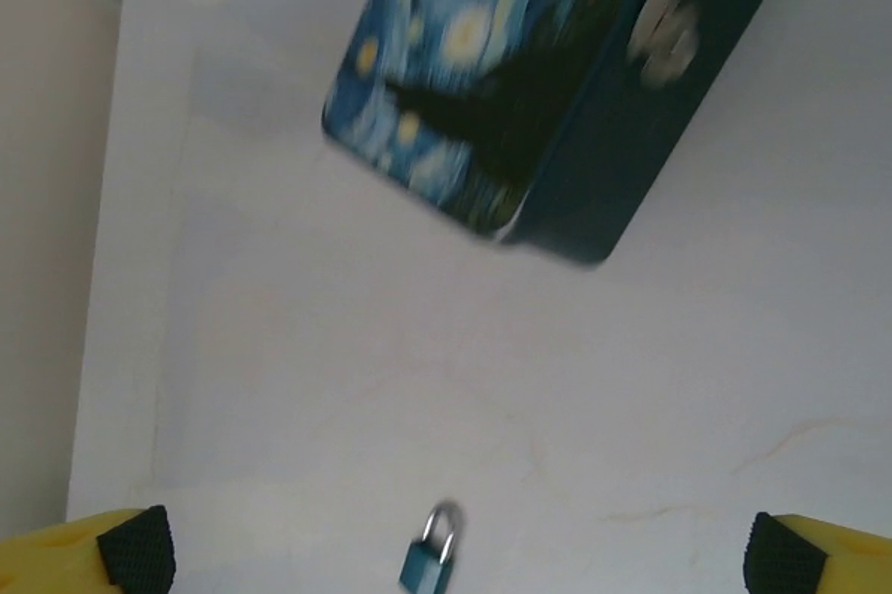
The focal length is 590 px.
- Say whether I should move up or down, in my camera's view, to point at the padlock at (425, 563).
(A) up
(B) down
- B
- Say whether I should move up or down, in my camera's view, to point at the box at (536, 100).
(A) up
(B) down
- A
- Along the tool's pointing axis, how far past the tip is the padlock at (425, 563)?
(A) 6 cm
(B) 14 cm
(C) 3 cm
(D) 9 cm
- B
- What is the remaining forward travel for the fingers to reach the box at (536, 100)?
(A) 14 cm
(B) 10 cm
- A
